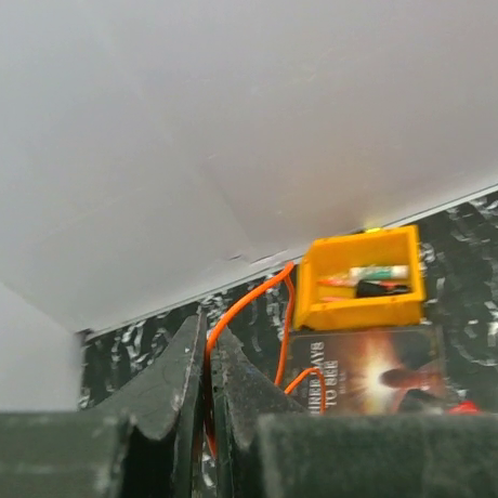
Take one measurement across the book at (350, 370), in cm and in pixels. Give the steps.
Physical span ≈ 20.0 cm
Edge pixels: (286, 373), (441, 368)
Apparent span = √((441 - 286)² + (373 - 368)²) = 155 px
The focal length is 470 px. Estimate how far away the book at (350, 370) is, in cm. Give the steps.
Distance = focal length · physical span / apparent span = 470 · 20.0 / 155 = 60.6 cm
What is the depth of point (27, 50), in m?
0.529
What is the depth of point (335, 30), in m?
0.541
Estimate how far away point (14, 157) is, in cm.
62.5
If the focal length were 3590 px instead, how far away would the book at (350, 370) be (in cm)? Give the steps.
Distance = focal length · physical span / apparent span = 3590 · 20.0 / 155 = 463.2 cm
